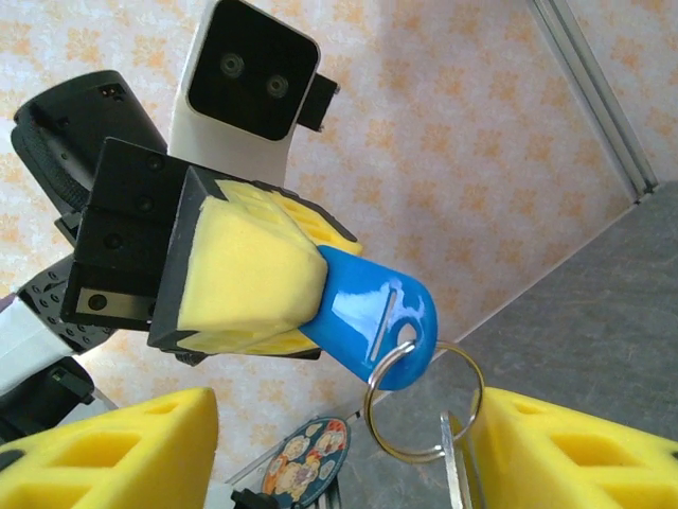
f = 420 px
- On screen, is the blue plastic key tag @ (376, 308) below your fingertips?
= Nope
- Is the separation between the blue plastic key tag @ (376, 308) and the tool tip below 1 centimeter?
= Nope
